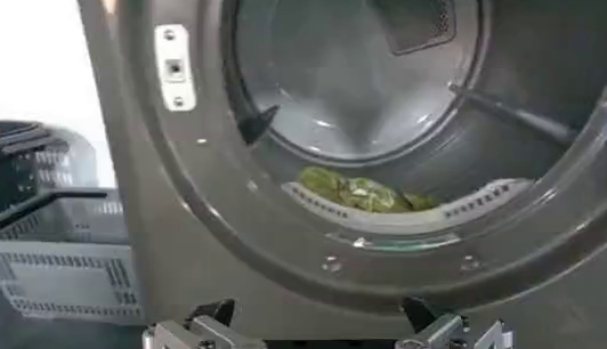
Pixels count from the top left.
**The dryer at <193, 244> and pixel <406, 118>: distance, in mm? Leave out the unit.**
47

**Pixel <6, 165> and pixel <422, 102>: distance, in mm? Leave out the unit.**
70

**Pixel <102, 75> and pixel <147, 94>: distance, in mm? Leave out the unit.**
3

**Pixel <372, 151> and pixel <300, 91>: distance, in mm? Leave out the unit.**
16

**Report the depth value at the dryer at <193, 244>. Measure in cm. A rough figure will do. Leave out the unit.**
3

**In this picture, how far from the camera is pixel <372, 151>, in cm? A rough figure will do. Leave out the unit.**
7

